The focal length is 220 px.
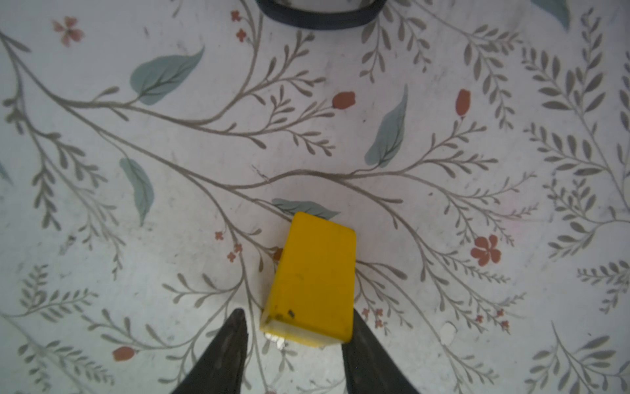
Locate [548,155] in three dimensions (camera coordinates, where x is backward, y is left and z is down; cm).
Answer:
(-9.7, -11.0, -1.6)

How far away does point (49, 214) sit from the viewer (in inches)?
3.86

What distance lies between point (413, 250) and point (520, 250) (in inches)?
1.97

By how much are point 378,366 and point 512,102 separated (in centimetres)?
11.1

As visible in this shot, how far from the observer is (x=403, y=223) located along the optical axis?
101 millimetres

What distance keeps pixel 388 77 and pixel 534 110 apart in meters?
0.065

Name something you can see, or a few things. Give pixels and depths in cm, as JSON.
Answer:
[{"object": "yellow block", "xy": [311, 275], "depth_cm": 8.0}]

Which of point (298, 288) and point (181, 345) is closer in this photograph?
point (298, 288)

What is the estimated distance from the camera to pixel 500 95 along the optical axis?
93 millimetres

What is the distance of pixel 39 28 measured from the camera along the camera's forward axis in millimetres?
87

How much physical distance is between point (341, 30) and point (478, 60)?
2.27 inches

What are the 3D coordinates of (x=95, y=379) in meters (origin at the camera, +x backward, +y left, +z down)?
(-0.110, 0.100, 0.087)

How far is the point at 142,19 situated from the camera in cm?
8.7

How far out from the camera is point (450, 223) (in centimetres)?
10.1

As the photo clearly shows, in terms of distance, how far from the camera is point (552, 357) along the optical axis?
0.365 ft

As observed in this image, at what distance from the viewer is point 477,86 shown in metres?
0.092
